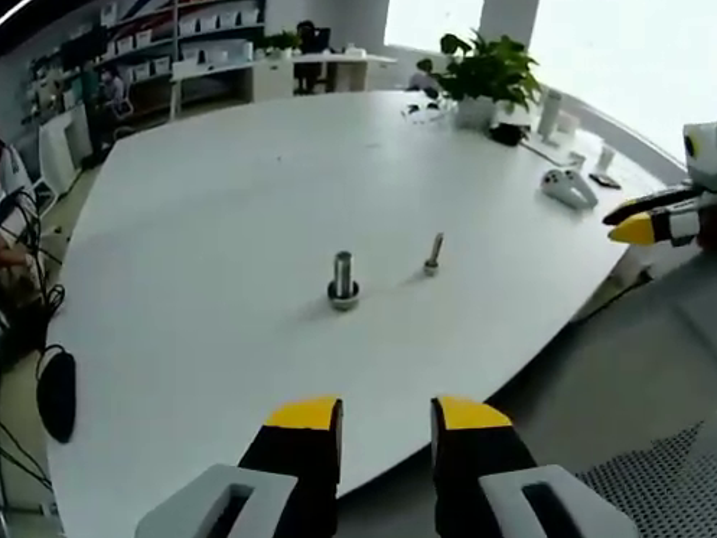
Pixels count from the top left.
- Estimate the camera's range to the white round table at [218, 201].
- approximately 499 millimeters
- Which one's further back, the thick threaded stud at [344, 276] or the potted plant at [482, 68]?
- the potted plant
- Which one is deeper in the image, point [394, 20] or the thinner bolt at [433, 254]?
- point [394, 20]
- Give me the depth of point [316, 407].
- approximately 98 millimeters
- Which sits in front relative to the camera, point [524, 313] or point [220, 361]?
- point [220, 361]
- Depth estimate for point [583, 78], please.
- approximately 1599 millimeters
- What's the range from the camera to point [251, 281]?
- approximately 367 millimeters
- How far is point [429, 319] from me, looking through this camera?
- approximately 340 millimeters
